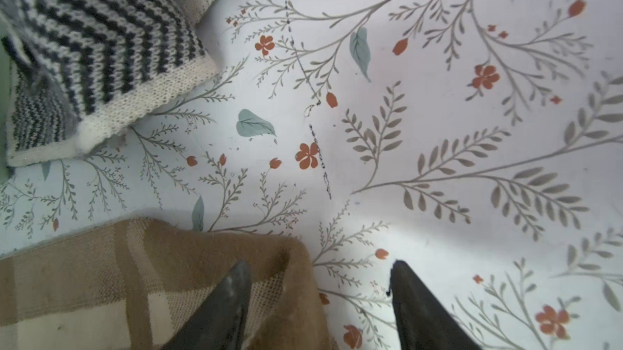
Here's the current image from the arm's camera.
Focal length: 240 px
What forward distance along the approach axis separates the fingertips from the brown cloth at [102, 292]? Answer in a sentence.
The remaining forward travel before the fingers are even with the brown cloth at [102, 292] is 5.6 centimeters.
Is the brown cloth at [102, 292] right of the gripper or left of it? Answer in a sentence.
In this image, the brown cloth at [102, 292] sits on the gripper's left.
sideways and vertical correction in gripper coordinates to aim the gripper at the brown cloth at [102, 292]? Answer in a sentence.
The alignment correction needed for the brown cloth at [102, 292] in gripper coordinates is 17.9 centimeters left and 10.0 centimeters down.
